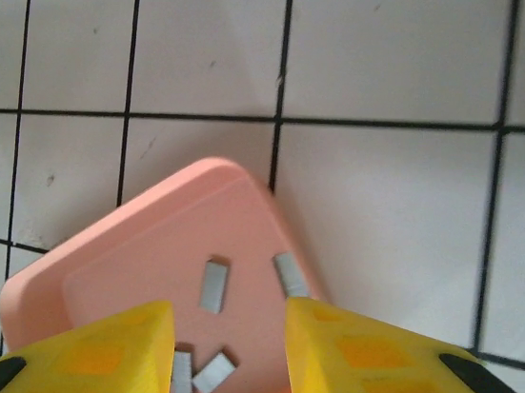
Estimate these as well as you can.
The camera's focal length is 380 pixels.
The sideways correction needed to align the end effector with the pink tray at <145, 253> is 4.8 centimetres to the left.
